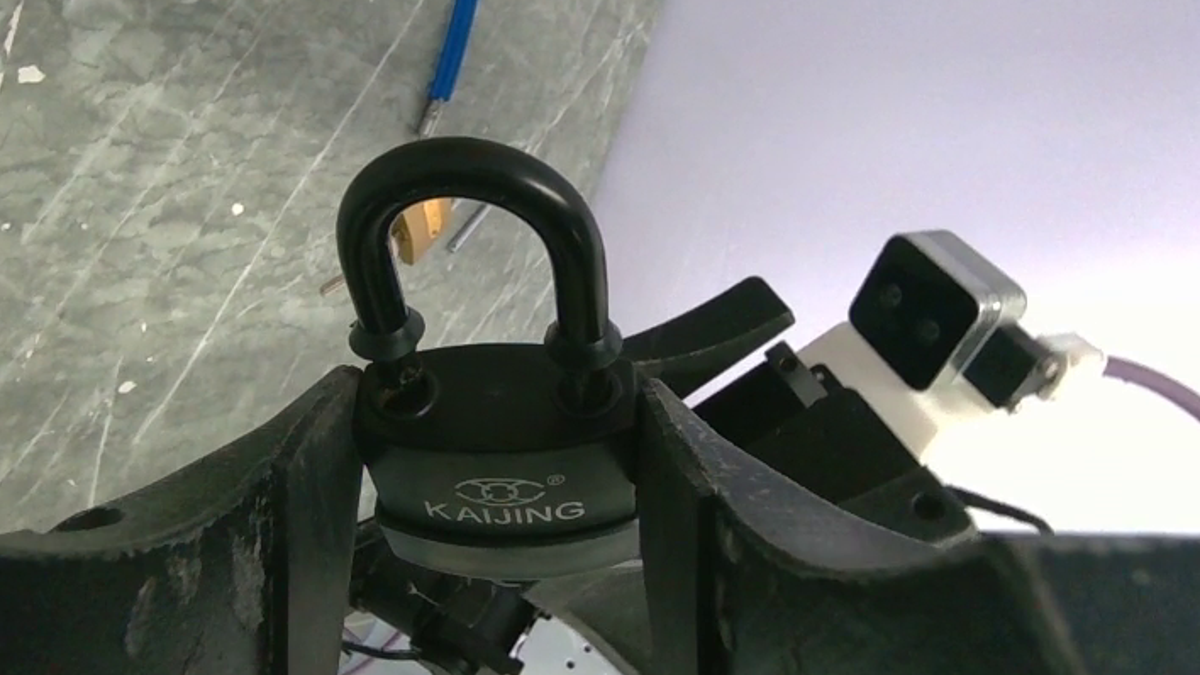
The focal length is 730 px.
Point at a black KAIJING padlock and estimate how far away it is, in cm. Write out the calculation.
Pixel: (495, 433)
Edges: (366, 369), (619, 347)
Span in the image = √((619 - 366)² + (369 - 347)²) = 254 px
Real span ≈ 4.6 cm
Distance from the camera = focal length · real span / span in the image = 730 · 4.6 / 254 = 13.2 cm
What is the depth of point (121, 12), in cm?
26.7
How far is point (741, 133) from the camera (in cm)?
79.3
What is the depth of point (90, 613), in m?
0.052
